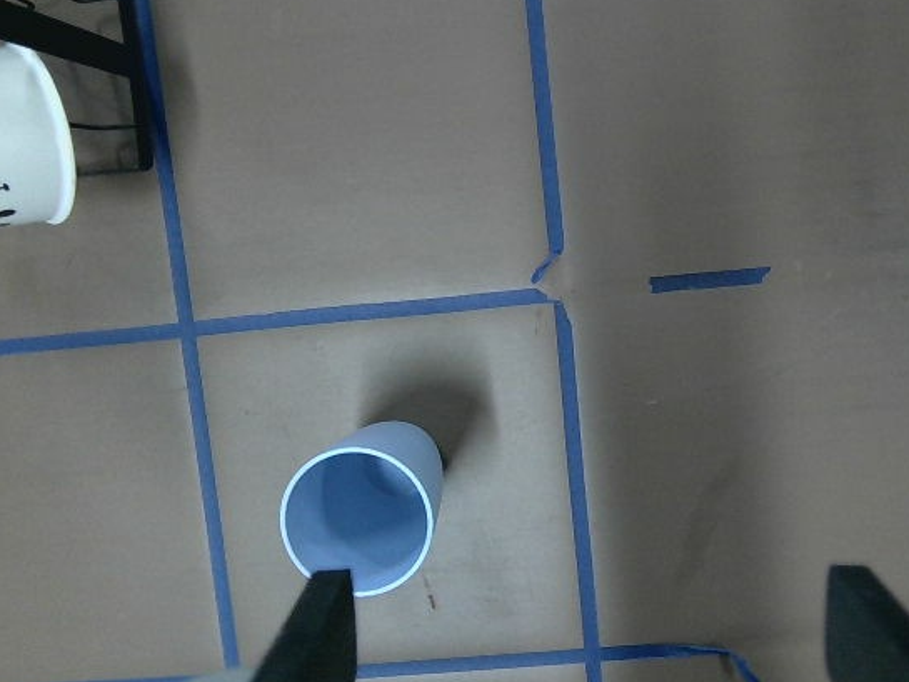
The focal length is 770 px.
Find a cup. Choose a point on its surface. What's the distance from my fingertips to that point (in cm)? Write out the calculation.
Where the fingertips would meet: at (594, 575), depth ≈ 16.0 cm
Cup: at (35, 152), depth ≈ 37.4 cm
Forward = object depth - fingertip depth = 37.4 - 16.0 = 21.4 cm
Right of the fingertips ≈ -25.6 cm
Down from the fingertips ≈ -12.7 cm
Straight-line distance = √(forward² + right² + down²) = √(21.4² + (-25.6)² + (-12.7)²) = 35.7 cm
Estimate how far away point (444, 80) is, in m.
0.471
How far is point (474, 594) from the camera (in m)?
0.506
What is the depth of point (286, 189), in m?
0.480
